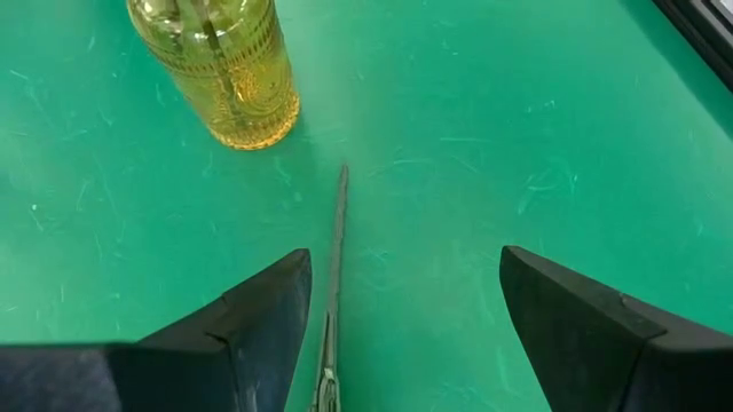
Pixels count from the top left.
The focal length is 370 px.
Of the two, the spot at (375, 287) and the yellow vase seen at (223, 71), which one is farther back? spot at (375, 287)
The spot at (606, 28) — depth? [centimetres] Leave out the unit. 27.3
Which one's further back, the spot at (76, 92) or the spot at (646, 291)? spot at (76, 92)
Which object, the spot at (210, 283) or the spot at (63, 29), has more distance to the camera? spot at (63, 29)
